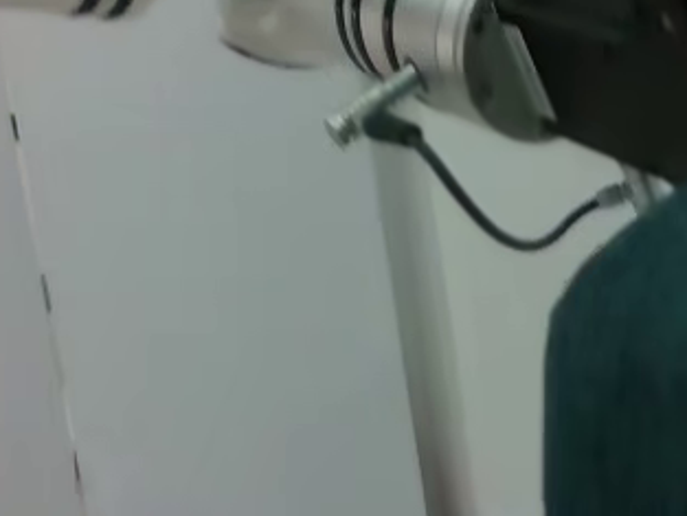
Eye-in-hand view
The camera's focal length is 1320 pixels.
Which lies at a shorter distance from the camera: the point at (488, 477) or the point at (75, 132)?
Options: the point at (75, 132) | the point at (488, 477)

the point at (488, 477)

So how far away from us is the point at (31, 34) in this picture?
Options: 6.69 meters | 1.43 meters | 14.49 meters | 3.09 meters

1.43 meters

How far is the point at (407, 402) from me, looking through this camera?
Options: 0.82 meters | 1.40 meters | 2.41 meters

1.40 meters

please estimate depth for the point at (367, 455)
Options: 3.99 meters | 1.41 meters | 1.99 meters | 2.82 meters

1.41 meters

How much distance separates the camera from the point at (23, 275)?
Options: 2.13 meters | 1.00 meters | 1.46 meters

1.46 meters

